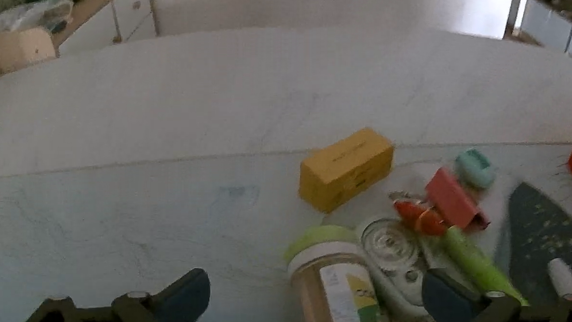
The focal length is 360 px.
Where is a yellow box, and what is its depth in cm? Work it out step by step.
Pixel: (345, 168)
Opposite edges: (300, 196), (388, 140)
Size in the image = √((388 − 300)² + (196 − 140)²) = 104 px
True size ≈ 7.8 cm
Depth = focal length × true size ÷ size in the image = 360 × 7.8 ÷ 104 = 27.0 cm
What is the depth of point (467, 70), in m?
0.426
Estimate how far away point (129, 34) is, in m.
0.807
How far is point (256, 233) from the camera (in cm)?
24.4
